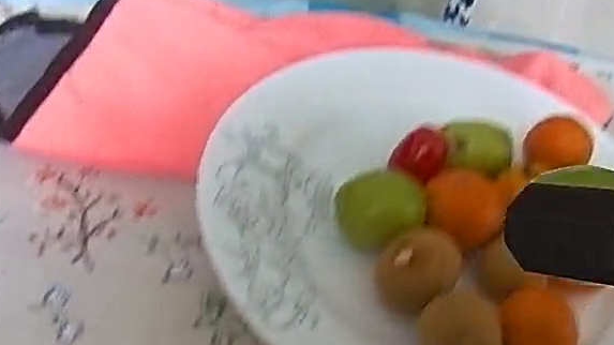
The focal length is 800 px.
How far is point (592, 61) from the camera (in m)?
0.451
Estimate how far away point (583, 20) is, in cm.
120.8
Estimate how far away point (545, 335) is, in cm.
25.8
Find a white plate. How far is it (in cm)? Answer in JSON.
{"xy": [323, 120], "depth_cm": 34.0}
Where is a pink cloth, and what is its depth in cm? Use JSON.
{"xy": [144, 101], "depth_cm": 32.4}
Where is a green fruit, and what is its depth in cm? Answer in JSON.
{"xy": [376, 207], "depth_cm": 28.4}
